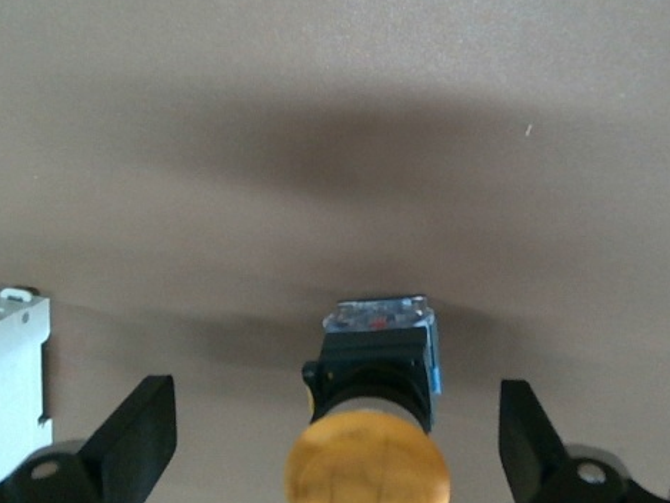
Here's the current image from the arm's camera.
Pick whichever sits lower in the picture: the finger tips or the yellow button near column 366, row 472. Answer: The yellow button near column 366, row 472
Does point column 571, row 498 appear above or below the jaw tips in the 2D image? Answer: Below
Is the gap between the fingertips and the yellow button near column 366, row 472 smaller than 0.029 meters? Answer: No
